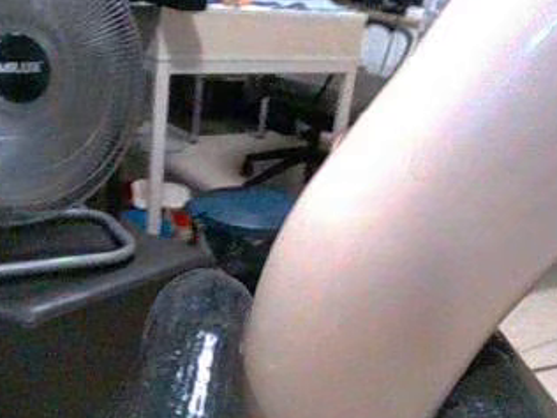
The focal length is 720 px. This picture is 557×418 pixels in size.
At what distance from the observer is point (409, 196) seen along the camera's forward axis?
63mm

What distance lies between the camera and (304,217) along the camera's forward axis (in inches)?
2.84

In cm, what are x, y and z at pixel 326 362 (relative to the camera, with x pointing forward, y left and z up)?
(6.5, -0.4, -1.4)

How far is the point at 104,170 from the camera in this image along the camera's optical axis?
42.21 inches

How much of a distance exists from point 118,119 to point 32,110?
14.1 cm

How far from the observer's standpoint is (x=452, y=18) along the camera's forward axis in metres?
0.07

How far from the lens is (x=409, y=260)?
63 mm

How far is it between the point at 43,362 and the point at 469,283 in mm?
961

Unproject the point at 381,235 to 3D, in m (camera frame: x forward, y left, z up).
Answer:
(0.064, -0.009, -0.002)

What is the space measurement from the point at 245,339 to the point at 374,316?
0.02 meters

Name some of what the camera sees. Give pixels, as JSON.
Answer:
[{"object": "curved cream dustpan handle", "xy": [469, 180]}]

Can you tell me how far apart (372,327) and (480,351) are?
1.4 cm

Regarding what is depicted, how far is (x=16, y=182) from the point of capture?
0.98 meters

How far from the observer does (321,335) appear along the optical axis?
6.5 cm

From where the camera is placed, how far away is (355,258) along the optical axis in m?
0.06
